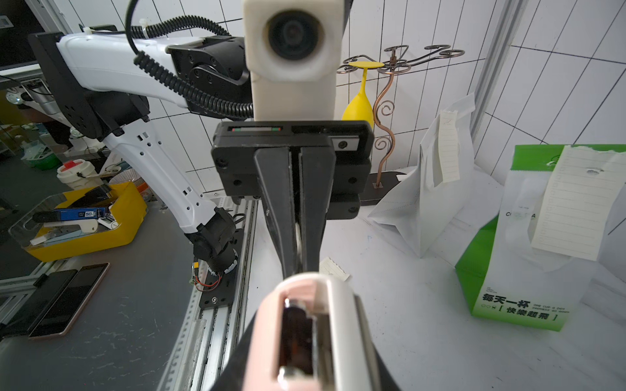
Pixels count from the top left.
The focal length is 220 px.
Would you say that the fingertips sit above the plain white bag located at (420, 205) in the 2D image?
no

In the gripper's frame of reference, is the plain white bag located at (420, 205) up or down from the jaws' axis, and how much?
112 mm down

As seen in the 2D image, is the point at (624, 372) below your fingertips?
yes

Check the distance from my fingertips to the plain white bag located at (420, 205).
387 mm

